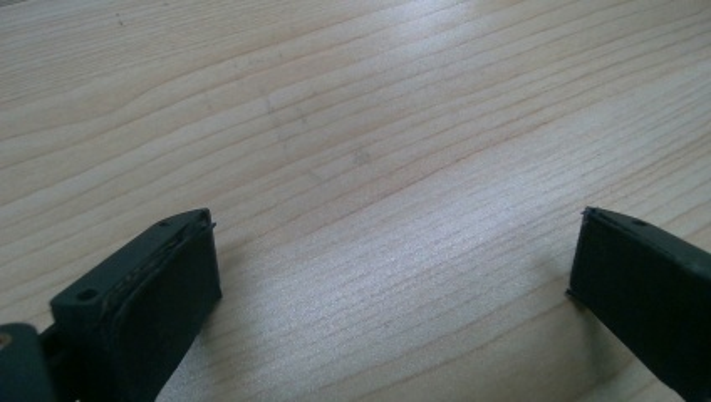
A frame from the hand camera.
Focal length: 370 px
**Question:** please estimate depth for the point at (579, 258)
**Answer:** Approximately 3.3 in.

**Question:** From the camera, how far is the point at (352, 225)?
**Answer:** 4.1 in from the camera.

**Question:** Please report the distance between the lens and the point at (428, 52).
**Answer:** Estimated at 5.3 in.

**Question:** What's the distance from my viewpoint to the point at (12, 141)?
**Answer:** That's 4.7 in.

